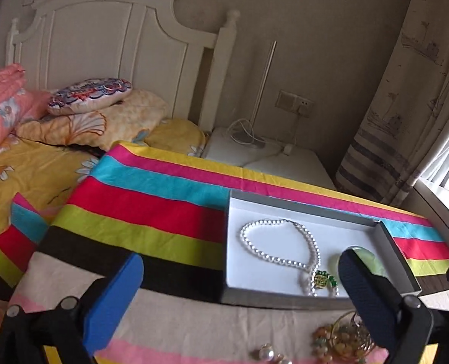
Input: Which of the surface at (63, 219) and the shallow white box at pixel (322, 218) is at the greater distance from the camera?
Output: The shallow white box at pixel (322, 218).
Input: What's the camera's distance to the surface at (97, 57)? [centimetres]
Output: Roughly 95.4 centimetres.
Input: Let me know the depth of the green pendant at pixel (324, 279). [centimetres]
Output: Roughly 26.0 centimetres.
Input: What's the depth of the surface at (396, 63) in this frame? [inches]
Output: Roughly 26.1 inches.
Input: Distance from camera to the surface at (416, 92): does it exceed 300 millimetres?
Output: Yep.
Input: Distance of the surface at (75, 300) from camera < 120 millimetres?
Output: Yep.
